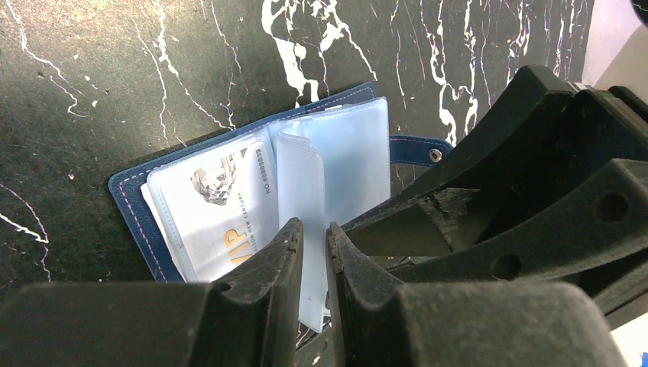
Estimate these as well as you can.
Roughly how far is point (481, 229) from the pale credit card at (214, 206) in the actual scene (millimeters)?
128
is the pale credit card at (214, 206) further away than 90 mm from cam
yes
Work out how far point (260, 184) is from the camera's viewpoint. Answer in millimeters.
169
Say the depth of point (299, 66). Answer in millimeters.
179
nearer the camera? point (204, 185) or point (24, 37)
point (24, 37)
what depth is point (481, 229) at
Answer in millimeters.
159
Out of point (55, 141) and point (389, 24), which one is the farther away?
point (389, 24)
